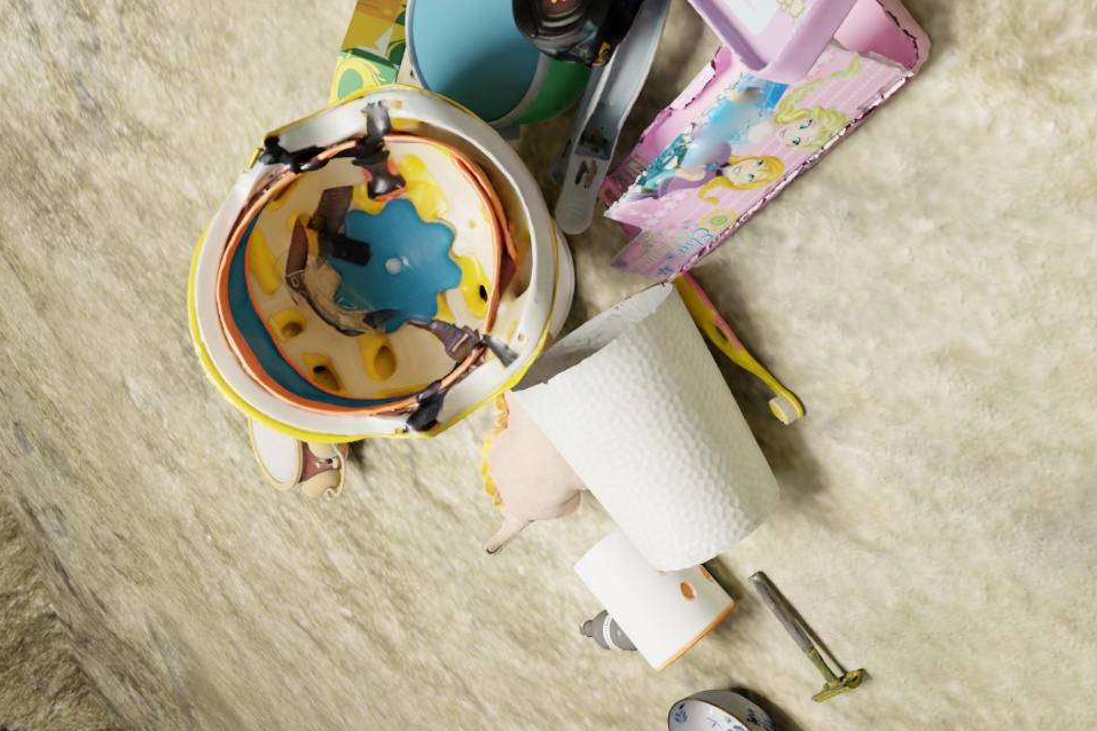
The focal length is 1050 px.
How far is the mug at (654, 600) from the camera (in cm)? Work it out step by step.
Endpoints: (599, 540), (700, 640)
Physical span ≈ 11.3 cm
Span in pixels = √((700 − 599)² + (640 − 540)²) = 142 px
Depth = focal length × physical span ÷ span in pixels = 1050 × 11.3 ÷ 142 = 83.6 cm
